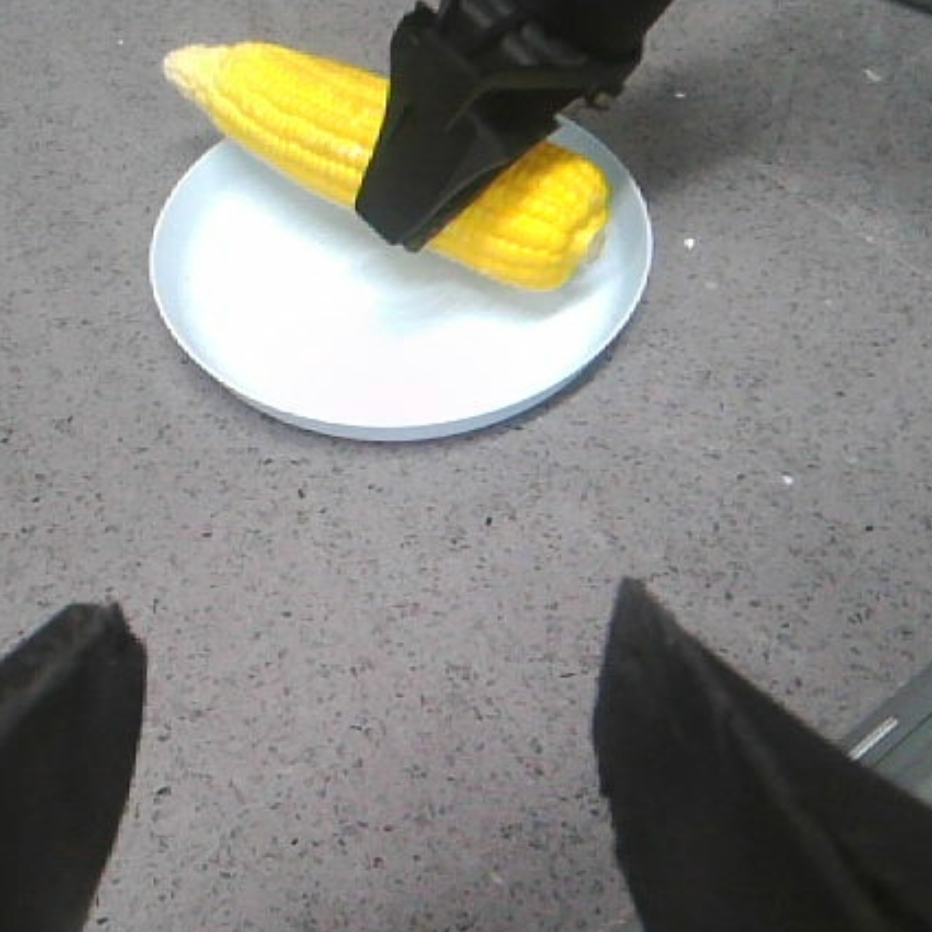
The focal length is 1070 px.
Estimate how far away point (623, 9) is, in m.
0.31
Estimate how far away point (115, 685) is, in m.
0.11
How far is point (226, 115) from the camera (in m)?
0.41
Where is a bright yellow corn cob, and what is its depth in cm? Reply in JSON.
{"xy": [308, 112], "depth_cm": 39.3}
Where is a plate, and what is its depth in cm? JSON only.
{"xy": [351, 334], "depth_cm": 39.0}
